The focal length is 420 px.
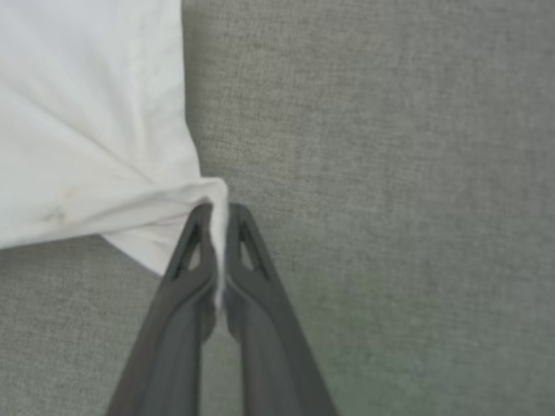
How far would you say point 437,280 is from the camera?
0.17 metres

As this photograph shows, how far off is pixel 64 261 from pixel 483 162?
6.50 inches

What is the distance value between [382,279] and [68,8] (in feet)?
0.50

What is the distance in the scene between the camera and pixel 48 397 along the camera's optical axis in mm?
145

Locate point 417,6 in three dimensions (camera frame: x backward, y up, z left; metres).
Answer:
(-0.174, 0.082, -0.057)

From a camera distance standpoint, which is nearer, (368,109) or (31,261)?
(31,261)

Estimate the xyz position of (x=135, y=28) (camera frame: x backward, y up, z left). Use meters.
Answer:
(-0.138, 0.063, 0.049)

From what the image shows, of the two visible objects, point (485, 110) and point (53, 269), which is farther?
point (485, 110)

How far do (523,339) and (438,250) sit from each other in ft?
0.14

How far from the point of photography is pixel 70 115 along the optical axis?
0.445 ft

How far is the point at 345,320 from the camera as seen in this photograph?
161 mm

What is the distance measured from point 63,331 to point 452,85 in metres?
0.18

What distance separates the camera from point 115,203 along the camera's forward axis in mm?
132

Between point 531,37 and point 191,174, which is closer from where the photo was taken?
point 191,174

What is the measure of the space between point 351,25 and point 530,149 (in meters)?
0.09

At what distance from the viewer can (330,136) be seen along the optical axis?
6.54 inches

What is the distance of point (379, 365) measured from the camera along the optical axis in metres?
0.16

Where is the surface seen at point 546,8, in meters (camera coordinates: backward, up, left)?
(-0.179, 0.082, -0.109)

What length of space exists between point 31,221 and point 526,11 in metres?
0.21

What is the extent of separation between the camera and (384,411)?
0.16 metres

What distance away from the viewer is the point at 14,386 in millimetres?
145
